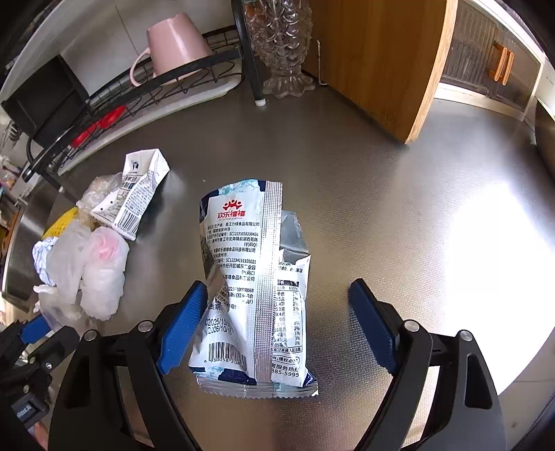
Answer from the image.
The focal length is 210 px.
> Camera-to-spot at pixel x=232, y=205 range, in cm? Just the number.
11.1
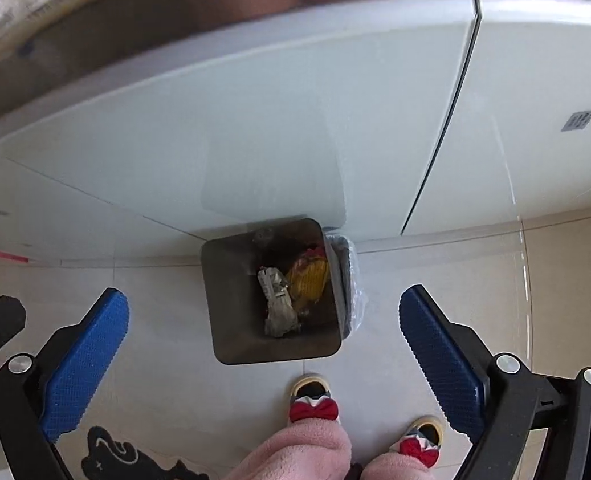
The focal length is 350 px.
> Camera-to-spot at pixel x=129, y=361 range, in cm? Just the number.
92.9
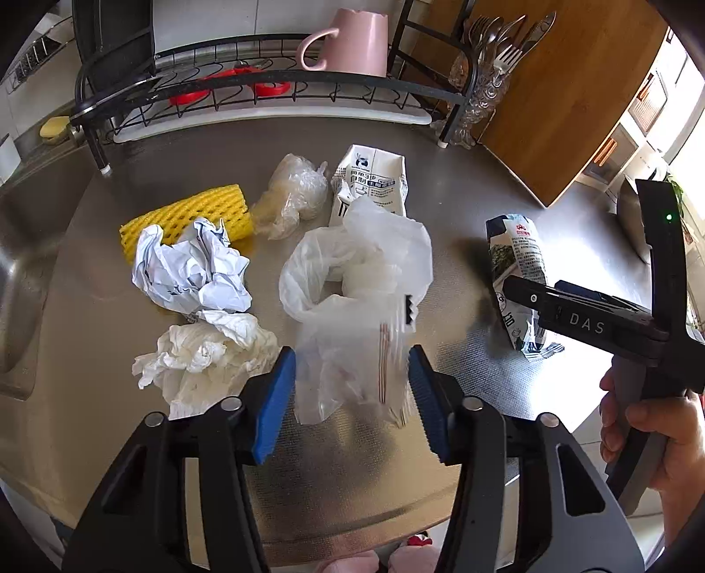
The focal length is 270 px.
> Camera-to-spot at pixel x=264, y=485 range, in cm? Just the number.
10.6
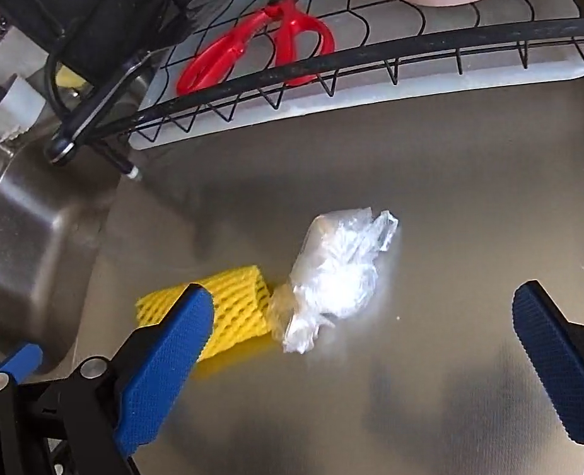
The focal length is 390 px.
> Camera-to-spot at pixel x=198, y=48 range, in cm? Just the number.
31.4
